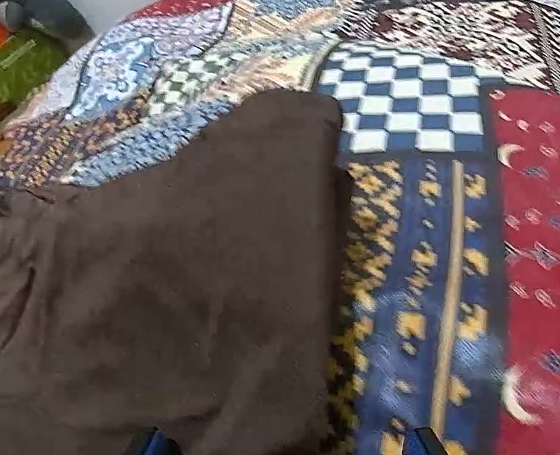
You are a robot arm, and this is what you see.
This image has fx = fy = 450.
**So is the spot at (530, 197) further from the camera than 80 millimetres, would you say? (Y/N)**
Y

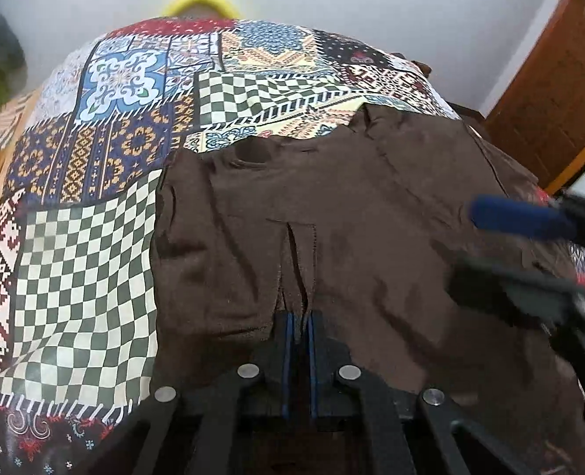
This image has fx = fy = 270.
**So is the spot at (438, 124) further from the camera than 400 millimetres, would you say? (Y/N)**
N

